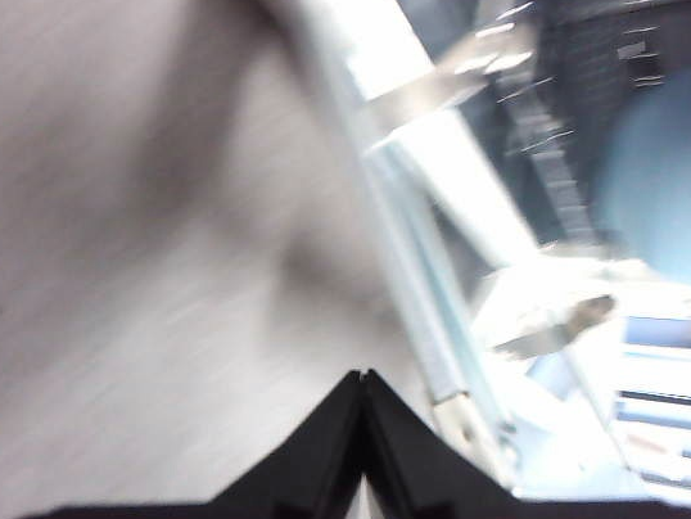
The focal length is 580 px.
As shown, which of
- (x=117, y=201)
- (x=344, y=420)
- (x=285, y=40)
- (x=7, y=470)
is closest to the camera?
(x=344, y=420)

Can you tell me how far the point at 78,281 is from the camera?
0.169m

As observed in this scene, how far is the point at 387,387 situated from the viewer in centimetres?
11.8

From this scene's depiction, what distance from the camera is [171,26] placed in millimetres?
194

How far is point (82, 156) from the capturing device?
170 mm

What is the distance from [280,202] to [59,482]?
0.127m

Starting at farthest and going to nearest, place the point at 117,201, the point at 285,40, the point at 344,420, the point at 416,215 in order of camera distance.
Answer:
the point at 285,40 → the point at 416,215 → the point at 117,201 → the point at 344,420

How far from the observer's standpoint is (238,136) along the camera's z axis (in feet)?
0.725

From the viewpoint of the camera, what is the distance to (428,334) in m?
0.201

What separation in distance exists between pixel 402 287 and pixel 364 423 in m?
0.092

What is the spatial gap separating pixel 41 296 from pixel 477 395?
0.150m

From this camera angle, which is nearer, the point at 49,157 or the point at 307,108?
the point at 49,157

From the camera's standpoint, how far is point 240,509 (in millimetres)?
57

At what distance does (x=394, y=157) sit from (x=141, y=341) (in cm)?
10.3

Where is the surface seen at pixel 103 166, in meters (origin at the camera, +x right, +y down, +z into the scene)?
(-0.071, -0.027, 0.175)

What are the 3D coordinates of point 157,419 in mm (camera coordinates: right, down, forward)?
(-62, 53, 193)

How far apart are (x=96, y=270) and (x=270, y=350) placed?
0.085 m

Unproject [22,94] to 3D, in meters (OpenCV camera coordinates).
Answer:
(-0.084, -0.043, 0.155)

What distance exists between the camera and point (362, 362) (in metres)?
0.302

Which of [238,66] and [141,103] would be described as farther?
[238,66]

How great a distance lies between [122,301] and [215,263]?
40 mm

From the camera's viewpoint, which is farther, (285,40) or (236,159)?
(285,40)

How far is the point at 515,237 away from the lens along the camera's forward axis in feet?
0.990
